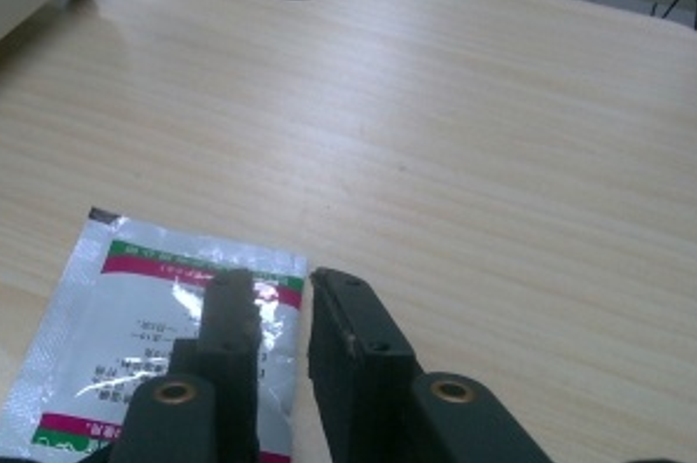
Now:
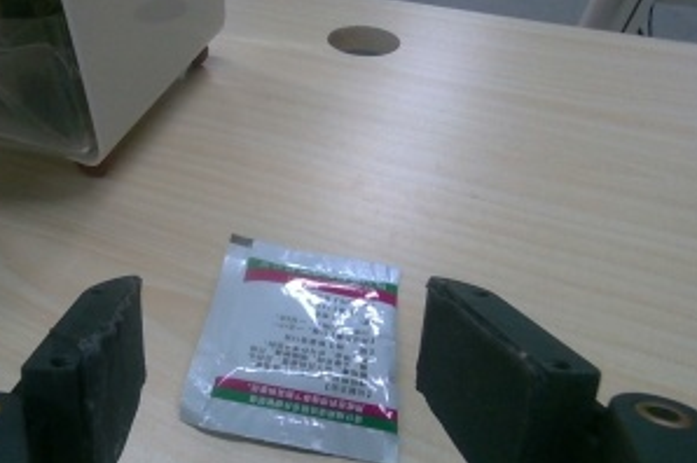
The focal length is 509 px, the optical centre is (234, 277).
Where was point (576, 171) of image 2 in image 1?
[516, 144]
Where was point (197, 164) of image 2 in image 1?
[64, 116]
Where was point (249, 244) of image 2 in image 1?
[113, 221]
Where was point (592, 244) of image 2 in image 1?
[534, 230]
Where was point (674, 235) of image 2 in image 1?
[620, 221]
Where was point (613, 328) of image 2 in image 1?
[556, 335]
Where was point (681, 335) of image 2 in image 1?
[629, 343]
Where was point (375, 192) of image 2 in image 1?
[285, 160]
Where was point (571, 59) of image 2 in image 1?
[512, 19]
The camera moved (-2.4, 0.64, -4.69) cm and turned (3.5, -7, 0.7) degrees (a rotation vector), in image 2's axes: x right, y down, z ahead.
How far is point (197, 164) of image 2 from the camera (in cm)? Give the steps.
Same point in image 1: (64, 116)
Lens distortion: small
Corrected for the turn = (64, 116) rotated by (-3.5, 7, -0.7) degrees = (131, 156)
Disparity in x = 131 - 197 = -66 px
Pixels from centre = 131 - 234 = -103 px
Depth = (focal length * move right - pixels from centre * move ahead) / disparity = (509 * (-2.4) - (-103) * (-4.69)) / (-66) = (-1221.6 - 483.07) / (-66) = -1704.67 / (-66) = 25.8 cm
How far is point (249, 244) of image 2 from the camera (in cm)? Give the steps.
Same point in image 1: (113, 221)
Lens distortion: small
Corrected for the turn = (113, 221) rotated by (-3.5, 7, -0.7) degrees = (177, 254)
Disparity in x = 177 - 249 = -72 px
Pixels from centre = 177 - 234 = -57 px
Depth = (focal length * move right - pixels from centre * move ahead) / disparity = (509 * (-2.4) - (-57) * (-4.69)) / (-72) = (-1221.6 - 267.33) / (-72) = -1488.93 / (-72) = 20.7 cm
